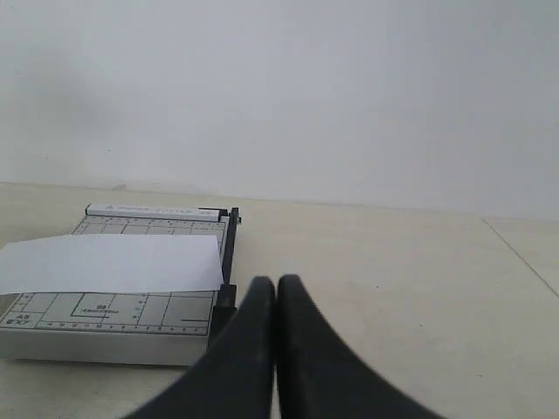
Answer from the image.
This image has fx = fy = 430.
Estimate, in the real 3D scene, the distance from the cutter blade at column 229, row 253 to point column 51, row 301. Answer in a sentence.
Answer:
That's roughly 17.7 cm.
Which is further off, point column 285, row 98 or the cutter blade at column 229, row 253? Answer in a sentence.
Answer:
Point column 285, row 98 lies farther out.
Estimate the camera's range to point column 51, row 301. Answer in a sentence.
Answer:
The camera is 38.8 cm from point column 51, row 301.
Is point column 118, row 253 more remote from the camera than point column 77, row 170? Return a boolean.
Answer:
false
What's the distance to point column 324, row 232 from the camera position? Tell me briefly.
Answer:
Close to 62.6 cm.
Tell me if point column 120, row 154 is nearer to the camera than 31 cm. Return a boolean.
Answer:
false
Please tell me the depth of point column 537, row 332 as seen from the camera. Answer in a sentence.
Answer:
It's about 46.3 cm away.
